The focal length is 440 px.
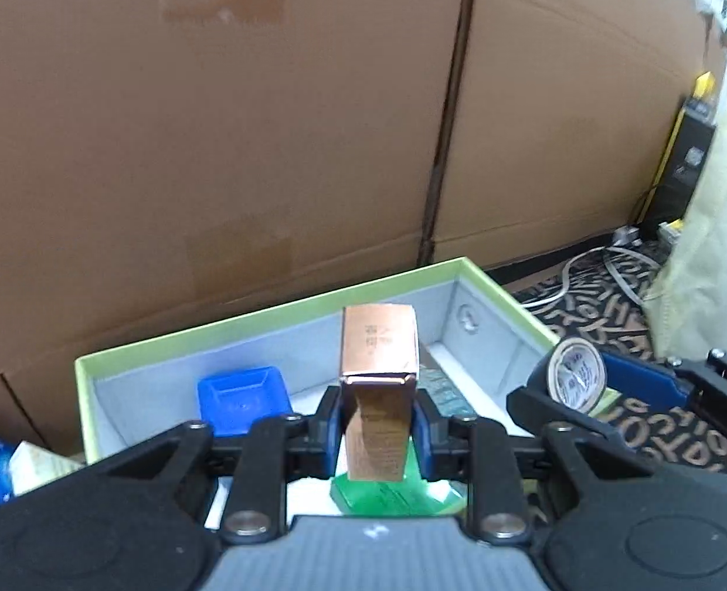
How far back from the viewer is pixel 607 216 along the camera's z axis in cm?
56.4

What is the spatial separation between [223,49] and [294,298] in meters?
0.177

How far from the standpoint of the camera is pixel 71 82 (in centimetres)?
14.8

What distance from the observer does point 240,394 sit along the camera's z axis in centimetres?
25.0

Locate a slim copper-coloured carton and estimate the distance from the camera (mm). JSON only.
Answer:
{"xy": [380, 375], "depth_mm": 134}

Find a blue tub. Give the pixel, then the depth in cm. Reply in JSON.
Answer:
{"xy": [242, 401], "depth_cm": 24.5}

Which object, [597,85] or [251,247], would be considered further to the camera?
[597,85]

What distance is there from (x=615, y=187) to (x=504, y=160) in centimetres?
28.9

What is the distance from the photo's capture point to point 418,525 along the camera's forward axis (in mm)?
62

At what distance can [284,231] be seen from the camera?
0.273 metres

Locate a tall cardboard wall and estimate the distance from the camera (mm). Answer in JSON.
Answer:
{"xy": [257, 117], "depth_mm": 218}

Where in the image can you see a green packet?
(394, 498)

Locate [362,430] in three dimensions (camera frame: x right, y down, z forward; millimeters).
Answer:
(-1, 43, 137)

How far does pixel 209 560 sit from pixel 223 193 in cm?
21.1

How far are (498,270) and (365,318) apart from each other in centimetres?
33.8

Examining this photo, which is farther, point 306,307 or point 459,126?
point 459,126

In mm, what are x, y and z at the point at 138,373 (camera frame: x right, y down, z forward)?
(-134, 46, 231)

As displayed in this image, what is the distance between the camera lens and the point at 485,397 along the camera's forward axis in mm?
330

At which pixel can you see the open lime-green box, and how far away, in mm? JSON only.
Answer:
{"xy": [280, 316], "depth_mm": 268}

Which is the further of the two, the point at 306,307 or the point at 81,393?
the point at 306,307

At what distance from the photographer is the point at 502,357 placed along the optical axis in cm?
31.1

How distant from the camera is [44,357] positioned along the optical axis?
0.678 ft
